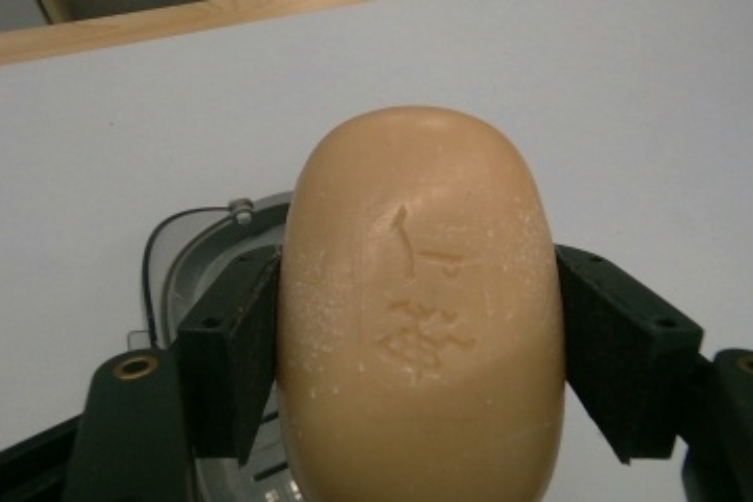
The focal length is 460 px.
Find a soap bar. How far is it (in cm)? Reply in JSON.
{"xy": [419, 329], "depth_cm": 7.3}
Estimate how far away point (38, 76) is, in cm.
28.8
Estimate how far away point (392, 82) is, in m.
0.31
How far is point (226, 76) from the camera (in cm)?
30.0
